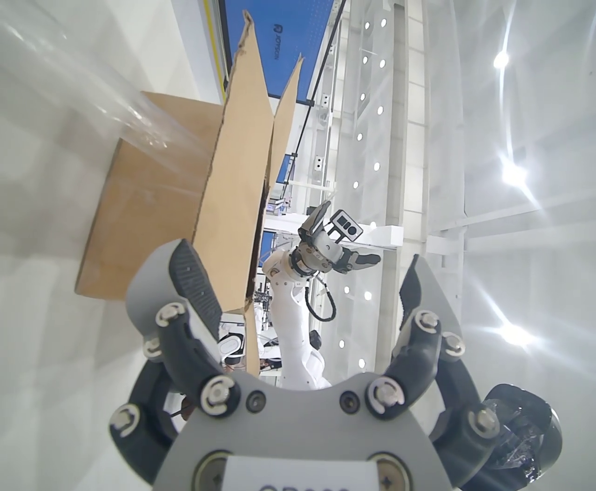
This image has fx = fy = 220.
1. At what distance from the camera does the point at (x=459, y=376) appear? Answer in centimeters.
approximately 7.1 cm
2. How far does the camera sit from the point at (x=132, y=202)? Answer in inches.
approximately 8.5 in
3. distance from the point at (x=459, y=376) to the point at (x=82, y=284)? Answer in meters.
approximately 0.294 m
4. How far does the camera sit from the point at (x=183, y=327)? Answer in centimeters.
approximately 7.2 cm
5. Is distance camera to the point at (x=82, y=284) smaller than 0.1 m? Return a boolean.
false
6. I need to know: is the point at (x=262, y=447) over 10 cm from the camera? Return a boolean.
false
